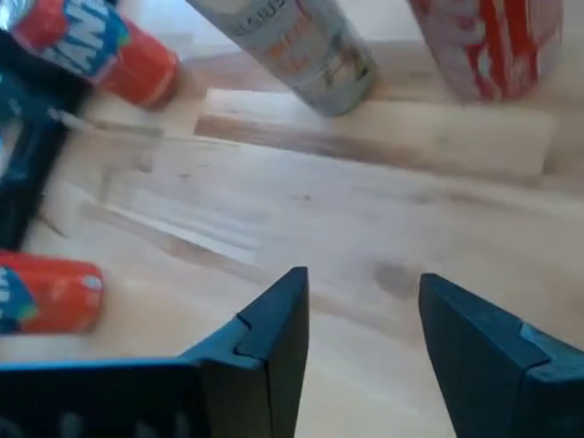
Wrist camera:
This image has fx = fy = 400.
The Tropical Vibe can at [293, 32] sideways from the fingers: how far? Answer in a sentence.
For the fingers to line up with the Tropical Vibe can at [293, 32], the hand should shift 0.033 m to the left.
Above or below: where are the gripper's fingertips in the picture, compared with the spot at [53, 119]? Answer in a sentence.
In the picture, the gripper's fingertips are below the spot at [53, 119].
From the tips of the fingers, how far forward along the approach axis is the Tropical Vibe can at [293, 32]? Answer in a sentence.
Ignoring sideways offset, the Tropical Vibe can at [293, 32] is ahead of the fingertips along the gripper's pointing direction by 0.128 m.
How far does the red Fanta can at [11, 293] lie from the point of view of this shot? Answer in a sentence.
The estimated depth of the red Fanta can at [11, 293] from the camera is 0.287 m.
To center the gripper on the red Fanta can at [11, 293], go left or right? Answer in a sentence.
In the photo, the red Fanta can at [11, 293] is found to the left of the gripper.
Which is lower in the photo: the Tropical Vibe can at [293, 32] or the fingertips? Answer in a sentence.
The fingertips are lower in the photo.
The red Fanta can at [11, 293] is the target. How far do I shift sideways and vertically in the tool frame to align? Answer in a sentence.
The alignment correction needed for the red Fanta can at [11, 293] in gripper coordinates is 0.250 m to the left and 0.097 m down.
